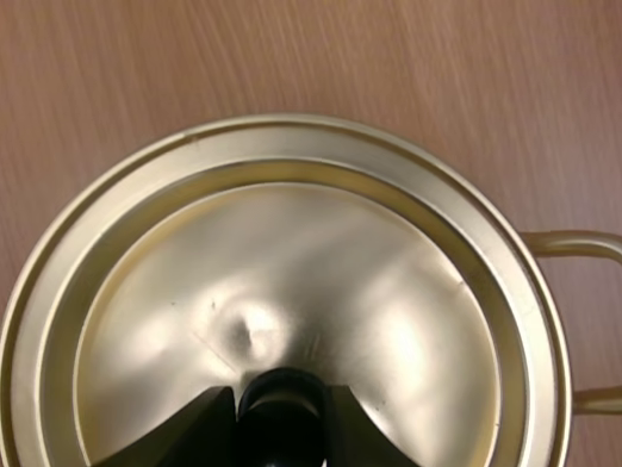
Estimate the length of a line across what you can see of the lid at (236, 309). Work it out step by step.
Actual size ~ 16.8 cm
Opposite edges: (14, 295), (561, 331)
Apparent size = sqrt((561 - 14)**2 + (331 - 295)**2) = 548 px
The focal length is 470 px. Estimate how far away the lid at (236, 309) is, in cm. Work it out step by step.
Distance = focal length * actual size / apparent size = 470 * 16.8 / 548 = 14.4 cm
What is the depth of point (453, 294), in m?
0.145
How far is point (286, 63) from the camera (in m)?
0.205
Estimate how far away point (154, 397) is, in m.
0.151
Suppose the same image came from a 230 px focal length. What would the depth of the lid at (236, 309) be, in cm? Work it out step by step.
Distance = focal length * actual size / apparent size = 230 * 16.8 / 548 = 7.1 cm
